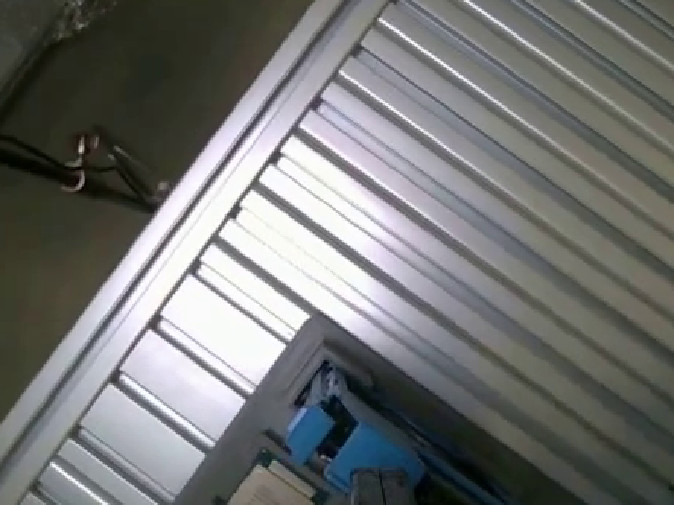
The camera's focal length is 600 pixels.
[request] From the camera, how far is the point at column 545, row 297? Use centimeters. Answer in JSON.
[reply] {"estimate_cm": 34.4}
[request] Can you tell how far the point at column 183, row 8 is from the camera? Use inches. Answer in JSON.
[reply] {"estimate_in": 46.7}
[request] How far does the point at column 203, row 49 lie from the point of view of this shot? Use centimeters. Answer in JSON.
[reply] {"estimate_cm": 117.9}
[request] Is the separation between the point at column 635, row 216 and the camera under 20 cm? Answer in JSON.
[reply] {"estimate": false}
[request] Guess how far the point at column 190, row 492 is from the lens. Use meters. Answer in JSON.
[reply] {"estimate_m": 0.332}
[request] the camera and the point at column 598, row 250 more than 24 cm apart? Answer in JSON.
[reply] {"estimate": true}
